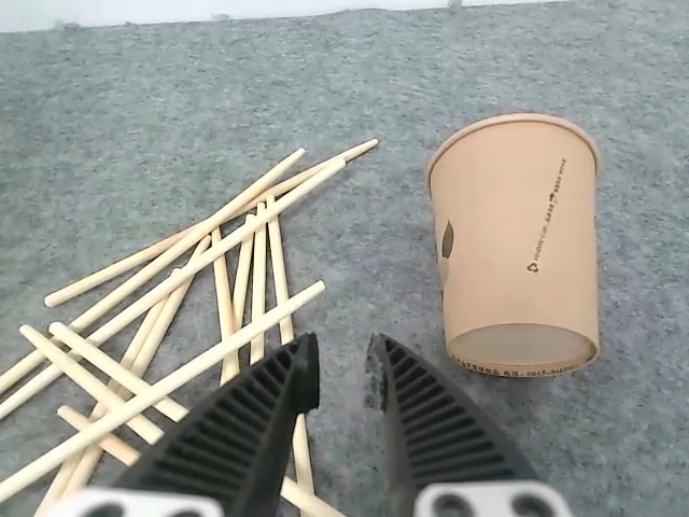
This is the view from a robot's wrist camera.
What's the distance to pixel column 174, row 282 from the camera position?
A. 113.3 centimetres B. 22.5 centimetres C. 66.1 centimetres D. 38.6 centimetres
B. 22.5 centimetres
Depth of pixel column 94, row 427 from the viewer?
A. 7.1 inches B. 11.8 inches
A. 7.1 inches
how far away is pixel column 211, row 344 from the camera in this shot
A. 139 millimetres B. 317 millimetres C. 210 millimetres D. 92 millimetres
C. 210 millimetres
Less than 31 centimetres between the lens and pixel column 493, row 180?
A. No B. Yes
B. Yes
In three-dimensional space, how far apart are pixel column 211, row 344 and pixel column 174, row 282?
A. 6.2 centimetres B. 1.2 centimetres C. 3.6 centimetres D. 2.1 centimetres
C. 3.6 centimetres
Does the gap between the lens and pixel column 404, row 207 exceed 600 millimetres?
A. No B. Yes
A. No
